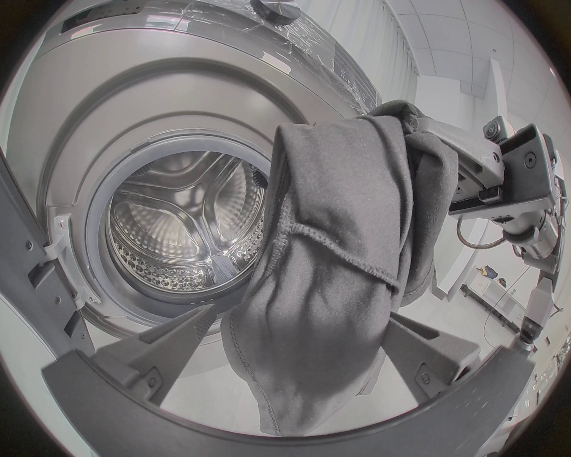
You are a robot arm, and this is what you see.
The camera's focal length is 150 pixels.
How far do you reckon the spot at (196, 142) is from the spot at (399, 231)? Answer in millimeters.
178 millimeters
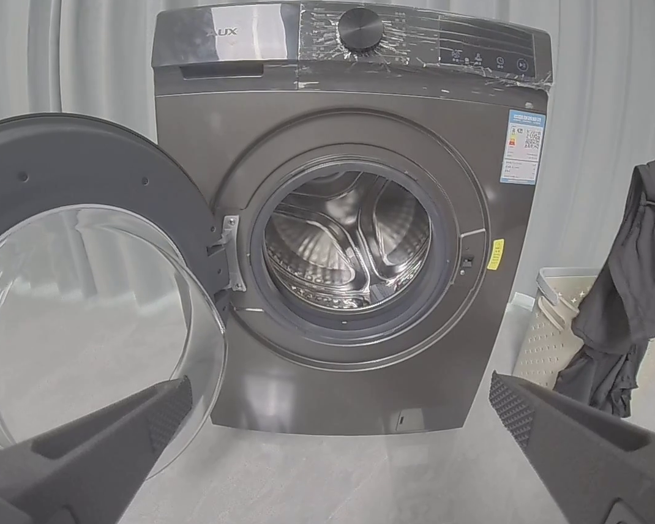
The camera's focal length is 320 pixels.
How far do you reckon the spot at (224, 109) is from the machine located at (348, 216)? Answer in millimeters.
443 millimeters
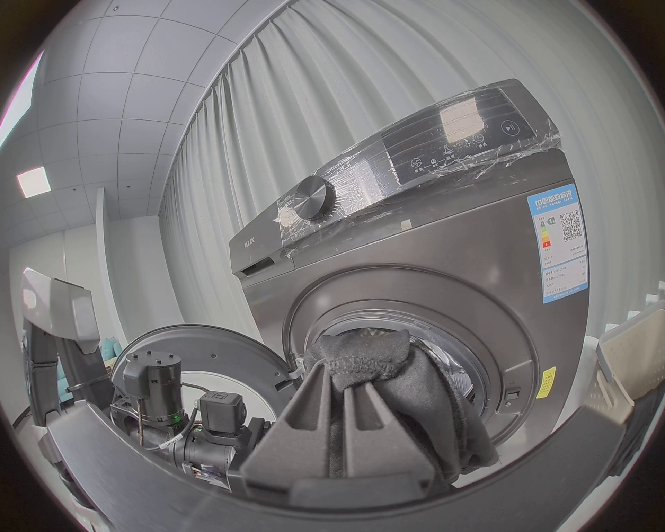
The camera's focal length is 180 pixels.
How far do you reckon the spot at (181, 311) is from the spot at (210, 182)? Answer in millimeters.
2999 millimeters
